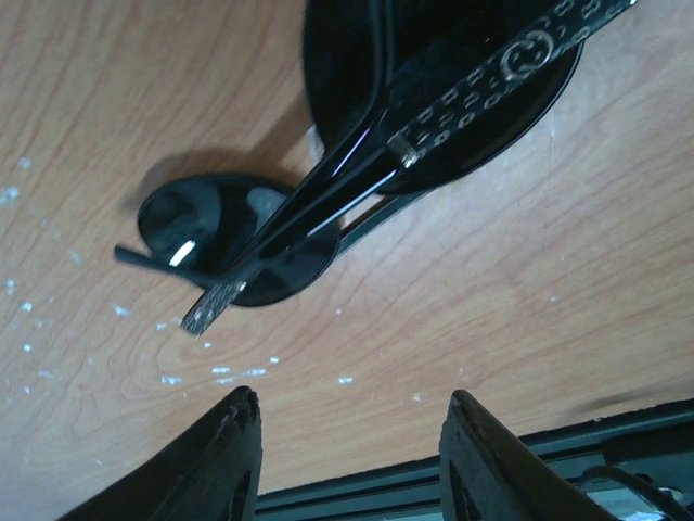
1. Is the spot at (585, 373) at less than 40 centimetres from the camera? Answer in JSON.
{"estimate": true}
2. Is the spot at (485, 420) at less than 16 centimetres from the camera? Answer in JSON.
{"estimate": true}
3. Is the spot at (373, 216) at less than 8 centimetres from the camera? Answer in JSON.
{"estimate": false}
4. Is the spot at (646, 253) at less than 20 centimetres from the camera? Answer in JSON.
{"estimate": true}
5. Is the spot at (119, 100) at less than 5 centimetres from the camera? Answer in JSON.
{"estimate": false}
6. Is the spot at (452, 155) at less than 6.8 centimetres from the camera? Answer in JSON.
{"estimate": false}
